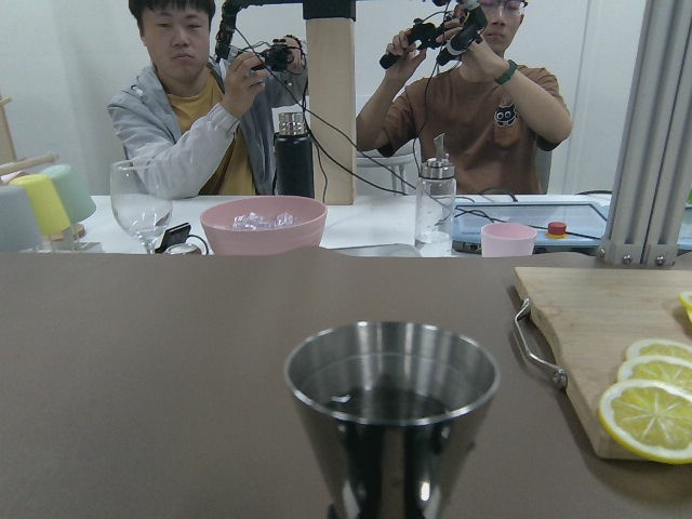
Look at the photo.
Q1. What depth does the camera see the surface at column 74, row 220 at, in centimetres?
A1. Looks like 82.2cm.

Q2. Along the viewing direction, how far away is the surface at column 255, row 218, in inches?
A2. Its depth is about 32.0in.

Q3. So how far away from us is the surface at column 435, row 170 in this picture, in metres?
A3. 0.737m, roughly.

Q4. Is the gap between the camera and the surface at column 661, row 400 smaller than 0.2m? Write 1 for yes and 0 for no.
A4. 0

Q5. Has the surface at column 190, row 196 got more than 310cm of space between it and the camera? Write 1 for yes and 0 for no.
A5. 0

